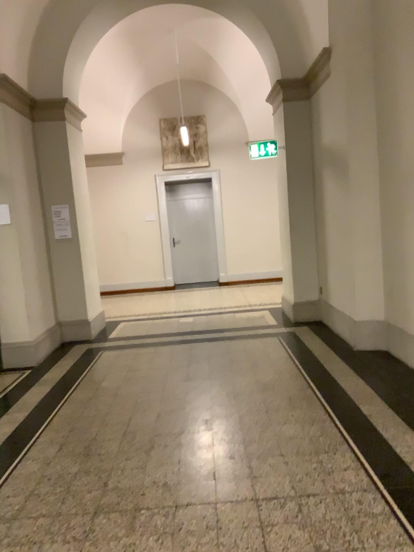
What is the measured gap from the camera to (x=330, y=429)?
2.95 m

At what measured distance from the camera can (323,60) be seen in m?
4.94

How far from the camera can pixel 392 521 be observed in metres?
2.06

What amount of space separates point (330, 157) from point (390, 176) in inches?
35.5

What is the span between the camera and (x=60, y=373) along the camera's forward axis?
4.50 meters

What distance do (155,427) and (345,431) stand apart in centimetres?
126

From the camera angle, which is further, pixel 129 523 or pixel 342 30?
pixel 342 30

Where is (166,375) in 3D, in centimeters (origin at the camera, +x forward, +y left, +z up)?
(424, 37, -97)

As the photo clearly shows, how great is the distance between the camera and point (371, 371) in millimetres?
3938

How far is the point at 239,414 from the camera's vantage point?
129 inches

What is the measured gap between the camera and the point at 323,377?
153 inches

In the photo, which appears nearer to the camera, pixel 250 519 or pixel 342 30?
pixel 250 519

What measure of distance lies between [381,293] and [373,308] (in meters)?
0.19

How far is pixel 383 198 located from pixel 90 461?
10.9 ft

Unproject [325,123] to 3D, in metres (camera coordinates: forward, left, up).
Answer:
(4.93, -1.28, 1.58)

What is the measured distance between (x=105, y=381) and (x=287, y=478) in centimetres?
220

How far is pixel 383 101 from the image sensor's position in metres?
4.03

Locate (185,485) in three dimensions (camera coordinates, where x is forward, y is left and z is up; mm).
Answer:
(2447, 110, -1146)

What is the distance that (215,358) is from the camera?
15.3 feet

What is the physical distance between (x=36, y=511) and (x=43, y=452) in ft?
2.09
